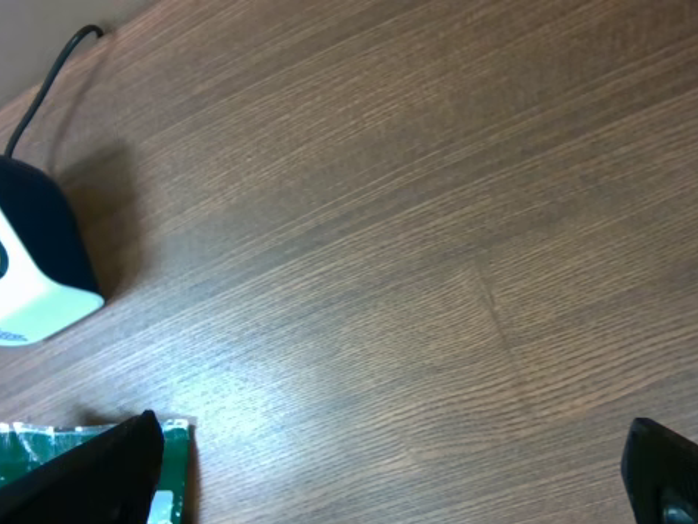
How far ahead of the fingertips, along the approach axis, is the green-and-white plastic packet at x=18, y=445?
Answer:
7.7 inches
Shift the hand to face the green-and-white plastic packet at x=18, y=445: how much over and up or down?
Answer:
11.1 inches to the left; 7.9 inches down
